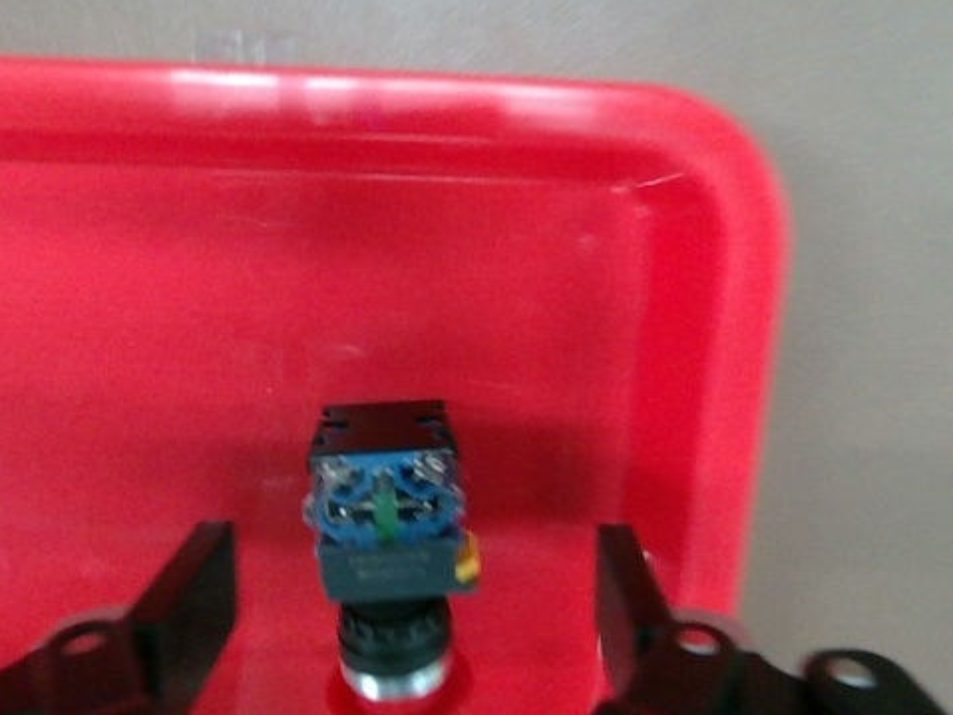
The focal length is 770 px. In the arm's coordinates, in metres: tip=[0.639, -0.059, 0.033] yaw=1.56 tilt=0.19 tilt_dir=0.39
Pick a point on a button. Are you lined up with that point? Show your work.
Button: at (388, 518)
Where the gripper would land: (414, 524)
Gap right in the picture ≈ -0.006 m
Gap up in the picture ≈ 0.002 m
Picture right, in the arm's axes = (cos(yaw), sin(yaw)) = (cos(1.56), sin(1.56)) = (0.011, 1.000)
Picture up, in the arm's axes = (-sin(yaw), cos(yaw)) = (-1.000, 0.011)
Move = gap right × picture right + gap up × picture up = -0.006 × (0.011, 1.000) + 0.002 × (-1.000, 0.011) = (-0.002, -0.006) m
Goal = tip + move = (0.639, -0.059) + (-0.002, -0.006) = (0.637, -0.065) m
Length of the move = √((-0.002)² + (-0.006)²) = 0.006 m
Lined up (within 0.02 m)? 0.006 < 0.02, so yes
